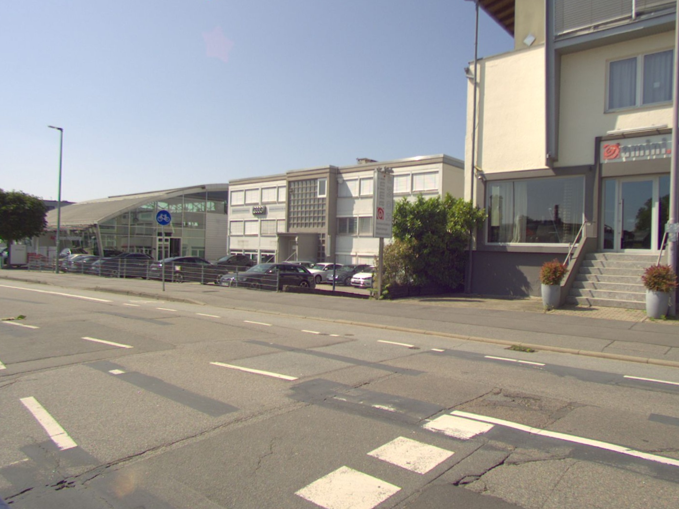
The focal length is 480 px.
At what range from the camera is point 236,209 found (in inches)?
1942

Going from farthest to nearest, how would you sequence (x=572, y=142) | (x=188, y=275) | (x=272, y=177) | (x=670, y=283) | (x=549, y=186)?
(x=272, y=177)
(x=188, y=275)
(x=549, y=186)
(x=572, y=142)
(x=670, y=283)

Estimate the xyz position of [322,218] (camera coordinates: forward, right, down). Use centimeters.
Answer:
(4004, -141, -290)

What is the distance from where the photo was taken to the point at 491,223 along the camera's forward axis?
1771 cm

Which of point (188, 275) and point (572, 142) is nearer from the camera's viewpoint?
point (572, 142)

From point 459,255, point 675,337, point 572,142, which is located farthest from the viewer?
point 459,255

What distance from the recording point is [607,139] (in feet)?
47.4

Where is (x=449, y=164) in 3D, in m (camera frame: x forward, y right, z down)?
(34.06, 7.88, -6.30)

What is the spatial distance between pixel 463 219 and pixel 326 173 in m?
24.5

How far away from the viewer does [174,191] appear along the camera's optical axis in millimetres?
53813

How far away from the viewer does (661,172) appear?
44.4 feet

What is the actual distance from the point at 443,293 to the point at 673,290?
8.46 meters

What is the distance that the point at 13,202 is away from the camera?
4163cm

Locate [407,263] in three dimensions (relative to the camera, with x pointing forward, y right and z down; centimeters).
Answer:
(1593, 227, 30)

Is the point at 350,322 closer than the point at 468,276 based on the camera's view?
Yes

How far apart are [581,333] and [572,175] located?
25.0ft

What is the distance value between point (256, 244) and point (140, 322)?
3669 cm

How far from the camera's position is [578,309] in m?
12.1

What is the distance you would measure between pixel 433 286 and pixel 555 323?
7061 mm

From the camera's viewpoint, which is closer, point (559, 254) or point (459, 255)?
point (559, 254)

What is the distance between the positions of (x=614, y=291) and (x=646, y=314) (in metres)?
1.23

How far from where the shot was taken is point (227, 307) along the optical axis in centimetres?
1465

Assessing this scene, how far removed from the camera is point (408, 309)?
42.4 feet
